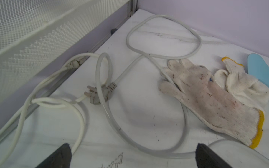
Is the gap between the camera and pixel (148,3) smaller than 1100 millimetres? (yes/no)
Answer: yes
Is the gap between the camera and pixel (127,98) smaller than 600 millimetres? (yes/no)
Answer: yes
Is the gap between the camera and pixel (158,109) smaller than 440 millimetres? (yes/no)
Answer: yes
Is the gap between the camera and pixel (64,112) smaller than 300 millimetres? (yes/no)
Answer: yes
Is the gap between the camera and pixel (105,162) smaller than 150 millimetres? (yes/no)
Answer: no
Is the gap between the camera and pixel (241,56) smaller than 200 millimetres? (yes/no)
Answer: no
